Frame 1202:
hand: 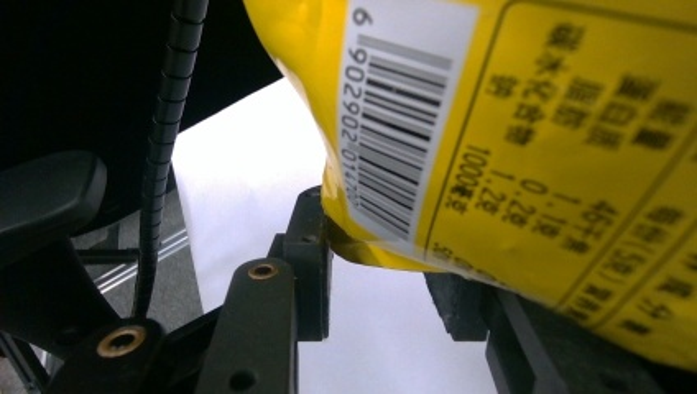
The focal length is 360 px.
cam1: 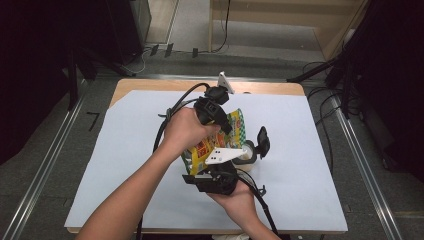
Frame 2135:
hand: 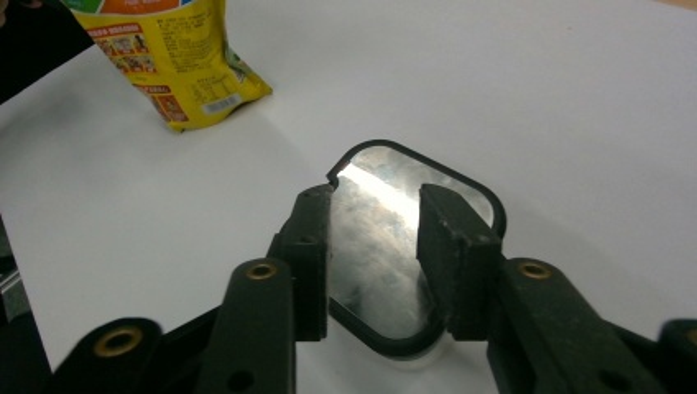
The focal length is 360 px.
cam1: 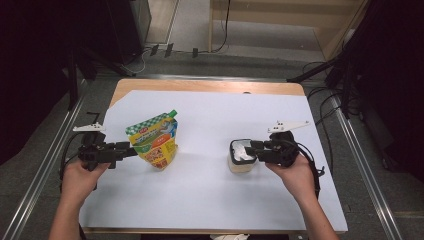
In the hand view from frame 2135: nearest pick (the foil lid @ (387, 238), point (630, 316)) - the foil lid @ (387, 238)
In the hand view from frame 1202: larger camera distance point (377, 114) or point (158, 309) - point (158, 309)
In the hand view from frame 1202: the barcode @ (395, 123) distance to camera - 6.4 cm
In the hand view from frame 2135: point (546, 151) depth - 23.6 cm
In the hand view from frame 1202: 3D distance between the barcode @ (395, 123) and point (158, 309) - 130.4 cm
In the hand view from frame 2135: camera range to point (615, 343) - 5.2 cm
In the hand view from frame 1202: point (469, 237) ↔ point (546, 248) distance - 1.3 cm
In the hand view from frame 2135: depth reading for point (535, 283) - 6.6 cm
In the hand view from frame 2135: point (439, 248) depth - 8.6 cm
